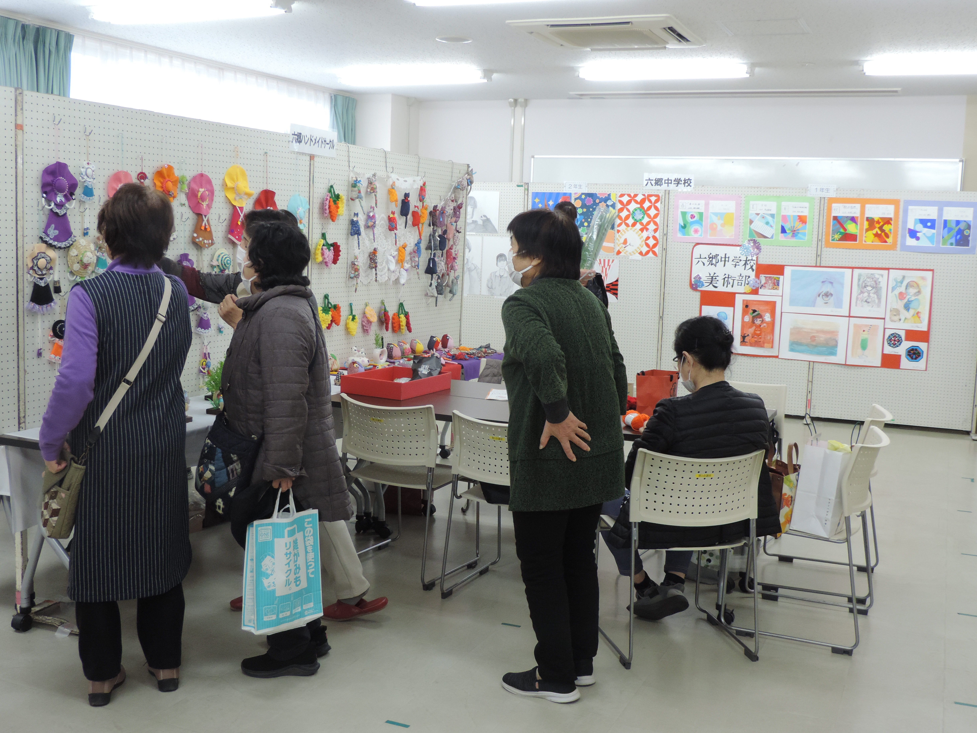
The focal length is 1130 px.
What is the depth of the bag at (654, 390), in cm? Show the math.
Opposite edges: (650, 369), (650, 416)
Real size ≈ 19.1 cm
Apparent size = 416 - 369 = 47 px
Depth = focal length * real size / apparent size = 1130 * 19.1 / 47 = 459.2 cm
